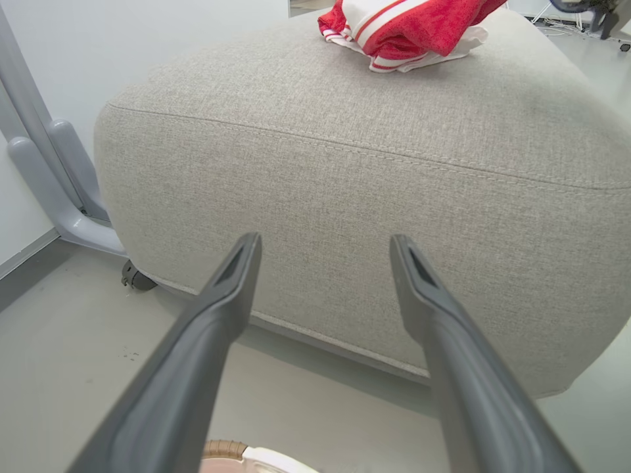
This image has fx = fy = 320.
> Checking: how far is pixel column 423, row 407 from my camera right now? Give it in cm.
Around 40.9 cm
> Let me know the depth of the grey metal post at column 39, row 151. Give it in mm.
Around 495 mm
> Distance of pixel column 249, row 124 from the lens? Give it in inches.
Around 10.6 in
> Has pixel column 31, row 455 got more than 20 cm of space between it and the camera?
Yes
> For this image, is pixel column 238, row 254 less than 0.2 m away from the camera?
Yes
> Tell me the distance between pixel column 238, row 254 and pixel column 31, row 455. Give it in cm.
Around 48.3 cm
